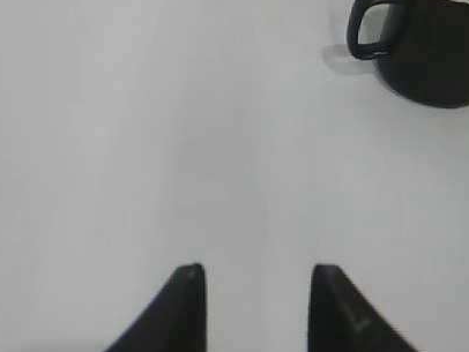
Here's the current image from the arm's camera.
**Across and up/down, how far is the black cup at 454,17 from where the TCP is pointing, in m? Round it.**
0.13 meters right and 0.03 meters up should do it.

**If the hand keeps moving straight where it points, how far until the fingertips are level with the black cup at 454,17, in m? Round it.**
Approx. 0.26 meters.

